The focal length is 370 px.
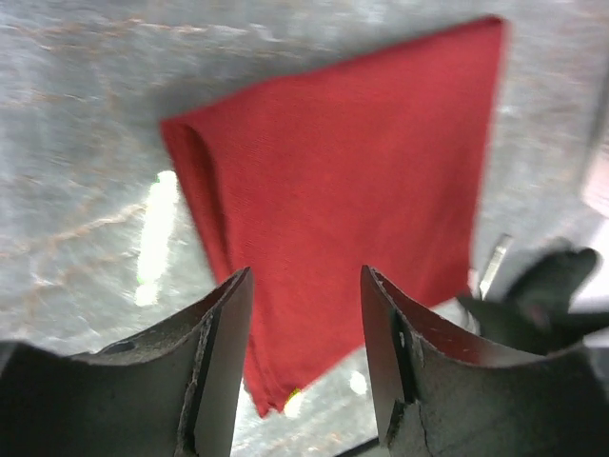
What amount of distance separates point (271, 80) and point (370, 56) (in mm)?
64

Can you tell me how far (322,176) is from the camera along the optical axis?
238mm

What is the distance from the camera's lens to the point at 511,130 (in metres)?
0.35

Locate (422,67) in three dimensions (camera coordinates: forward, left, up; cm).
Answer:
(23.0, -7.0, 10.1)

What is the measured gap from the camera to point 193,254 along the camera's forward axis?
21.0cm

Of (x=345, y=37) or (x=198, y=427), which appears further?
(x=345, y=37)

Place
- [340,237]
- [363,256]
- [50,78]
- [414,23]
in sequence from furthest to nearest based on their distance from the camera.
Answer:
[363,256] > [340,237] > [414,23] > [50,78]

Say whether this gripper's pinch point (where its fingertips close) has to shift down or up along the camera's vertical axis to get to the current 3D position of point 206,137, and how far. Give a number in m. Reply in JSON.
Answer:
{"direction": "up", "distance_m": 0.063}

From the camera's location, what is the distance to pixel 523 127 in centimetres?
35.7

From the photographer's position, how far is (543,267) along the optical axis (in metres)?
0.53

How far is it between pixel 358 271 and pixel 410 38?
0.557 feet

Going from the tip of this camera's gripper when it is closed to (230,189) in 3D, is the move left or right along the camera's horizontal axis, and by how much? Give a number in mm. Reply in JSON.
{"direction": "left", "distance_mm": 42}

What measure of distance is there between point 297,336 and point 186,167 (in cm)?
16.2

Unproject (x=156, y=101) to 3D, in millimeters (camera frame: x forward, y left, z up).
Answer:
(166, 69, 58)

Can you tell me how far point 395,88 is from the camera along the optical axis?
0.23 meters

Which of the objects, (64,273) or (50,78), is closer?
(50,78)

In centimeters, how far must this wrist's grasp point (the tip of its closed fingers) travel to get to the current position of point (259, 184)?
8.3

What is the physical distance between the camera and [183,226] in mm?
199

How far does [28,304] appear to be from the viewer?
171 millimetres

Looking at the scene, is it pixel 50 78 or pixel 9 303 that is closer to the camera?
pixel 50 78

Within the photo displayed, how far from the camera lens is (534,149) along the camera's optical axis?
38.7 cm

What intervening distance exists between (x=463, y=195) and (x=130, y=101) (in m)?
0.28

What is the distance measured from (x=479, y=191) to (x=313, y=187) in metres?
0.18

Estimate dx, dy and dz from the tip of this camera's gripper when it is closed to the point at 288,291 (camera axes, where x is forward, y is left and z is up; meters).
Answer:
(0.114, 0.013, -0.025)

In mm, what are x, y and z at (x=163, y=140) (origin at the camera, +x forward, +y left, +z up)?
(175, 69, 42)

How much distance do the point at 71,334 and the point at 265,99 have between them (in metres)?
0.15

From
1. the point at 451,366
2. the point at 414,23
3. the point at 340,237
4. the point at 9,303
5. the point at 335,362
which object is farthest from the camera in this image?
the point at 335,362
